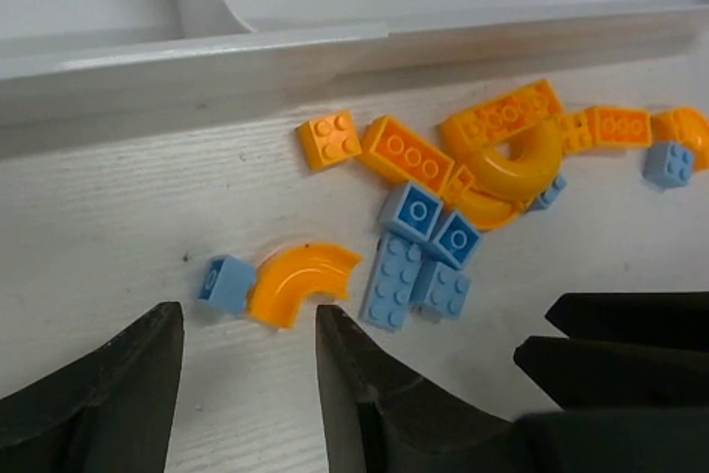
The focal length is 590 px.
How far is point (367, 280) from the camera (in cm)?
20.7
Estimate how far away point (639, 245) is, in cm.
25.8
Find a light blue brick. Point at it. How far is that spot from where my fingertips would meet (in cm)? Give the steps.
Where the fingertips would meet: pixel (256, 317), depth ≈ 14.9 cm
Light blue brick: pixel (226, 281), depth ≈ 17.4 cm
Forward = object depth - fingertip depth = 17.4 - 14.9 = 2.5 cm
Right of the fingertips ≈ -1.0 cm
Down from the fingertips ≈ -0.8 cm
Total distance = √(forward² + right² + down²) = √(2.5² + (-1.0)² + (-0.8)²) = 2.8 cm
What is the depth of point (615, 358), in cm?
16.6
